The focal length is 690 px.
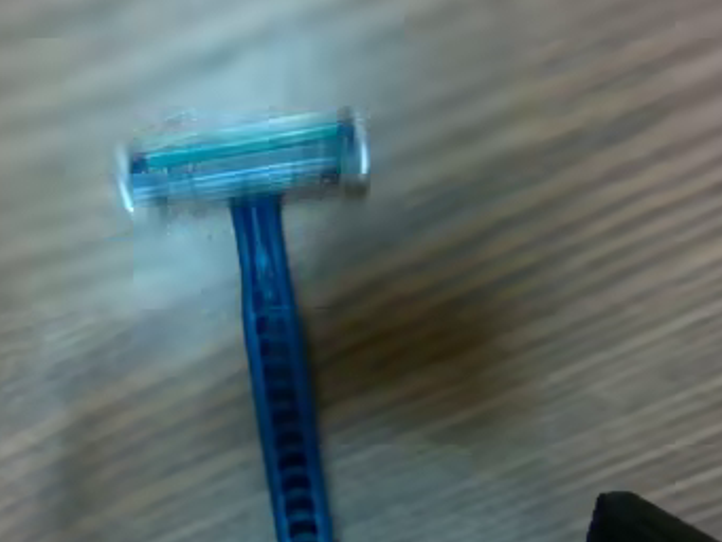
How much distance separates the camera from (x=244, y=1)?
5.18 inches

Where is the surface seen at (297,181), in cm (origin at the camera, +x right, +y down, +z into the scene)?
(-1.3, -1.7, 13.2)

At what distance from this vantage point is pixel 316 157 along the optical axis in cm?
13.2

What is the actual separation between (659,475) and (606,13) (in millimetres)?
90

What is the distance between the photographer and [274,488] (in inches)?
5.33

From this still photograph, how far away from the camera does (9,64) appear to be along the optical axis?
0.128 m

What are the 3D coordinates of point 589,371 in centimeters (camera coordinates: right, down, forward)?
(4.4, 2.0, 14.2)

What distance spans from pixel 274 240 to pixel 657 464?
88 mm

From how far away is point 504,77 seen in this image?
0.137 m

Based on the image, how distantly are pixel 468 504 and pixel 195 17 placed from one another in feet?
0.363

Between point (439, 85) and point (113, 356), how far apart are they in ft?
0.274

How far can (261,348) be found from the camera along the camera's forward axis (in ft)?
0.438

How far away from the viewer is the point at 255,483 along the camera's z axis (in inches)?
5.40

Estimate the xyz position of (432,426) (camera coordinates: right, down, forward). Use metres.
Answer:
(0.014, 0.031, 0.140)

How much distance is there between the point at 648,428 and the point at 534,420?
0.074ft

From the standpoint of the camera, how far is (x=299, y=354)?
0.134 m

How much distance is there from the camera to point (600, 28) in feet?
0.454

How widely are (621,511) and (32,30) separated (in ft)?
0.426
